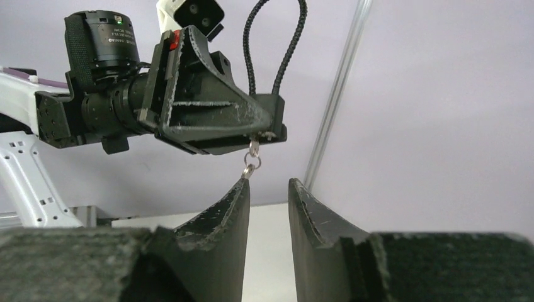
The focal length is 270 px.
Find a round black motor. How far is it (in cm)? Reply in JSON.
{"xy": [102, 53], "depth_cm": 25.0}
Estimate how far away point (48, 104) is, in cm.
27.5
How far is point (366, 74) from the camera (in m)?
0.876
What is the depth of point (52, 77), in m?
0.562
